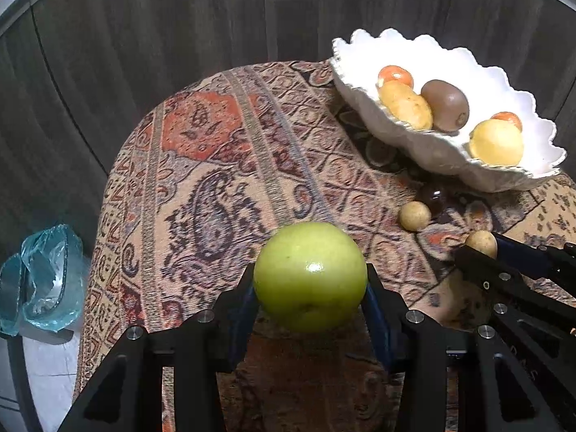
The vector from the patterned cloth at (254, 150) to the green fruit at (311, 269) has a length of 156 millimeters.
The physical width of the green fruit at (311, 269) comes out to 44 millimeters.
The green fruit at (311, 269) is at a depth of 86 millimeters.
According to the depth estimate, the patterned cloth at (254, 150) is 216 millimeters from the camera.
